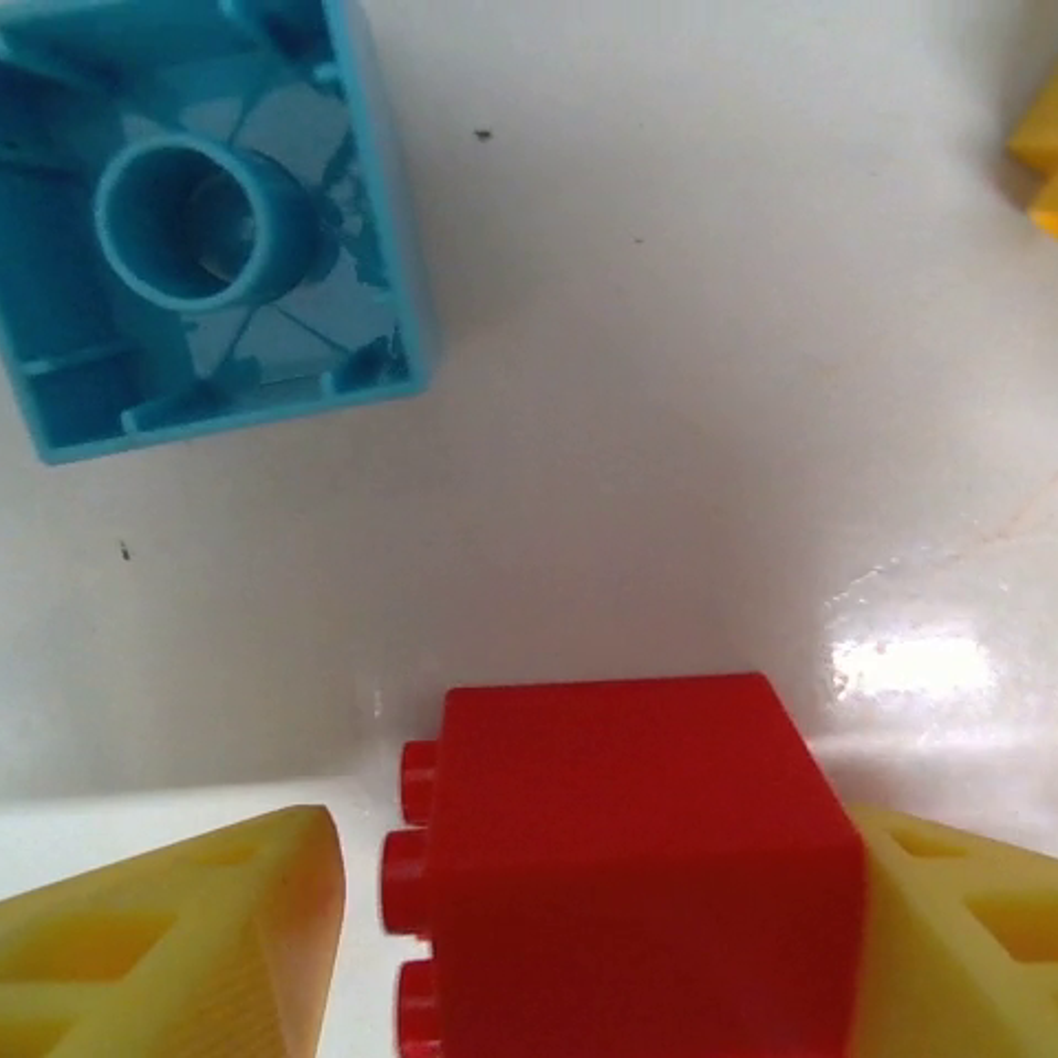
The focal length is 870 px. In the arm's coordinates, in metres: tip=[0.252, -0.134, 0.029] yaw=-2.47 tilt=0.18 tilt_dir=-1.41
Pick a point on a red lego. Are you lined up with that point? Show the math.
Red lego: pixel (616, 847)
Spot straight below the gripper: (575, 850)
Offset right in the picture: about 0.002 m
Offset up in the picture: about 0.012 m
Picture right, in the arm's axes = (cos(yaw), sin(yaw)) = (cos(-2.47), sin(-2.47)) = (-0.783, -0.622)
Picture up, in the arm's axes = (-sin(yaw), cos(yaw)) = (0.622, -0.783)
Move = offset right * picture right + offset up * picture up = 0.002 * (-0.783, -0.622) + 0.012 * (0.622, -0.783) = (0.006, -0.011) m
Target = tip + move = (0.252, -0.134) + (0.006, -0.011) = (0.258, -0.145) m
Length of the move = sqrt(0.006^2 + (-0.011)^2) = 0.013 m
Lined up (within 0.02 m)? 0.013 < 0.02, so yes
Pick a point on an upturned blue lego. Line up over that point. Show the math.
Upturned blue lego: pixel (166, 210)
Spot straight below the gripper: (575, 850)
Offset right in the picture: about -0.035 m
Offset up in the picture: about 0.066 m
Picture right, in the arm's axes = (cos(yaw), sin(yaw)) = (cos(-2.47), sin(-2.47)) = (-0.783, -0.622)
Picture up, in the arm's axes = (-sin(yaw), cos(yaw)) = (0.622, -0.783)
Move = offset right * picture right + offset up * picture up = -0.035 * (-0.783, -0.622) + 0.066 * (0.622, -0.783) = (0.068, -0.030) m
Target = tip + move = (0.252, -0.134) + (0.068, -0.030) = (0.320, -0.164) m
Length of the move = sqrt(0.068^2 + (-0.030)^2) = 0.074 m
Lined up before moving (within 0.02 m)? 0.074 >= 0.02, so no
